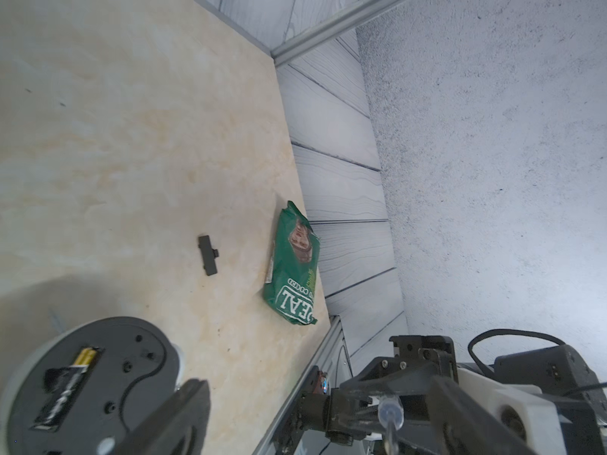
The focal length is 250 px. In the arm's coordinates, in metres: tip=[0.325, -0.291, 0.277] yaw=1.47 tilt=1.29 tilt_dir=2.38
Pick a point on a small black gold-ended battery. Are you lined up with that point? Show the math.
Small black gold-ended battery: pixel (70, 380)
Spot straight below the gripper: (45, 369)
Gap right in the image ≈ 0.016 m
Gap up in the image ≈ -0.007 m
Image right, in the arm's axes = (cos(yaw), sin(yaw)) = (cos(1.47), sin(1.47)) = (0.101, 0.995)
Image up, in the arm's axes = (-sin(yaw), cos(yaw)) = (-0.995, 0.101)
Move = gap right × image right + gap up × image up = 0.016 × (0.101, 0.995) + (-0.007) × (-0.995, 0.101) = (0.009, 0.015) m
Target = tip + move = (0.325, -0.291) + (0.009, 0.015) = (0.334, -0.276) m
Length of the move = √(0.009² + 0.015²) = 0.017 m
Lined up (within 0.02 m)? 0.017 < 0.02, so yes
